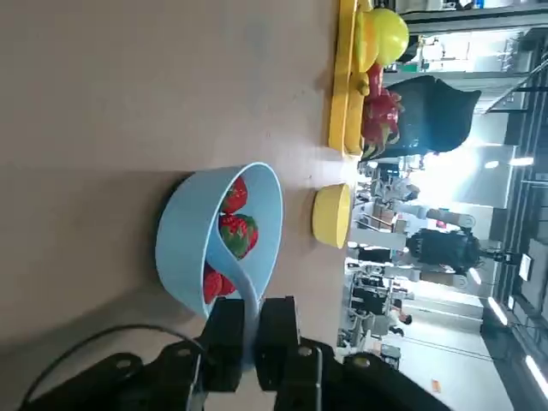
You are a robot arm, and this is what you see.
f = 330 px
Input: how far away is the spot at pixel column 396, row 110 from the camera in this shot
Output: Along the camera's viewing axis, the spot at pixel column 396, row 110 is 698mm out.
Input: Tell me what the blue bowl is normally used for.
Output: It is normally used for holding or serving food.
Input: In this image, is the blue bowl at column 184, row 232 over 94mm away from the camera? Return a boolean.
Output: true
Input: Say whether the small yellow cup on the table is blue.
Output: No, it is not.
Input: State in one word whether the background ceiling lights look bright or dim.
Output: Bright
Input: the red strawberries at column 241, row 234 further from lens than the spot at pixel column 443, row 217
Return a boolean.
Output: false
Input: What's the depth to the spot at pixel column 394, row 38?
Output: The scene depth at the spot at pixel column 394, row 38 is 625mm.
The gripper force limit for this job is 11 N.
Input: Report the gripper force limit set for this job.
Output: The gripper force limit is 11 N.
